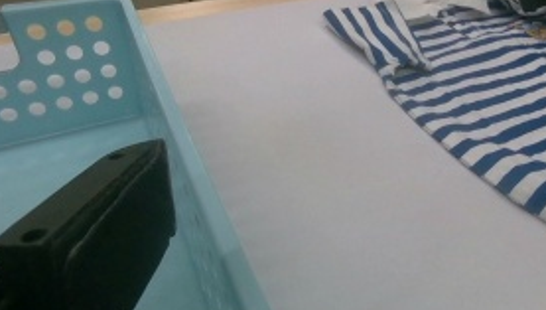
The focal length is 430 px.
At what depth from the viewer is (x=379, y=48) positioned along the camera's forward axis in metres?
0.360

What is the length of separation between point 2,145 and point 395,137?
246 millimetres

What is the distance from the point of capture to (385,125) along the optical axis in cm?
29.1

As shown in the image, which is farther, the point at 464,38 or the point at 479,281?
the point at 464,38

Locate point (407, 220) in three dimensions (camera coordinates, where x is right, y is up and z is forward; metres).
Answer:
(0.073, -0.035, 0.226)

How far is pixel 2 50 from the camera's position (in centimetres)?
39.5

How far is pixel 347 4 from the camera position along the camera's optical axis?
46.3 centimetres

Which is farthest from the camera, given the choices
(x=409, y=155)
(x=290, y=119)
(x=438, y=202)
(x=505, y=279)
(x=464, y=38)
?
(x=464, y=38)

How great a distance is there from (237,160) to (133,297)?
0.624 ft

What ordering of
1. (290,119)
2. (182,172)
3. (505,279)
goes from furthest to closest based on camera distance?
(290,119), (505,279), (182,172)

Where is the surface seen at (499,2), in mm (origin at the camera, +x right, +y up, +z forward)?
(253, 169, 440)

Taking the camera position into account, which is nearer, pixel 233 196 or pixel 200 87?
pixel 233 196

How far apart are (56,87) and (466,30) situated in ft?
1.157

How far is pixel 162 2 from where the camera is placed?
1458 mm

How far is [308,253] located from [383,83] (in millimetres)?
174

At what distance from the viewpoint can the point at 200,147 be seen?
28.2 centimetres

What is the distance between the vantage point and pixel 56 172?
0.870 feet

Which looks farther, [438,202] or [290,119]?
[290,119]

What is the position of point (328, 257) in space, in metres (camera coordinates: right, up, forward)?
(0.028, -0.050, 0.211)

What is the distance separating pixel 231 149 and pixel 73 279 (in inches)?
8.45

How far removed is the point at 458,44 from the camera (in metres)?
0.376

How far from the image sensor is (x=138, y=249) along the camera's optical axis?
83 millimetres

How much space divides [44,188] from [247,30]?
23.4cm
